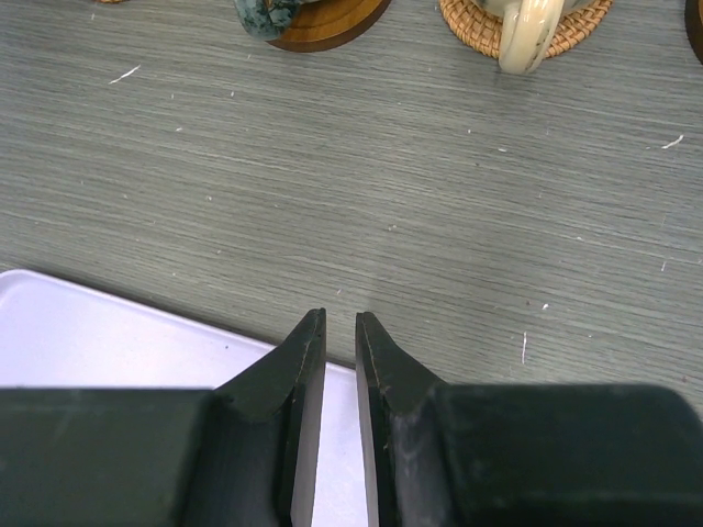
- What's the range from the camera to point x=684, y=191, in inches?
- 8.9 in.
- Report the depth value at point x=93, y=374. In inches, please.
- About 10.6 in.
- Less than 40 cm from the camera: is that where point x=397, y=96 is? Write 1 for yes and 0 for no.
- 1
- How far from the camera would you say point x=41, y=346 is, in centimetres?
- Roughly 27.8 cm from the viewpoint.
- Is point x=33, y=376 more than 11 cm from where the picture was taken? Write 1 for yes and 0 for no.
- 1
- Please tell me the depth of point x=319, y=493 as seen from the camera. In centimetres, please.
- It's roughly 23.7 cm from the lens.
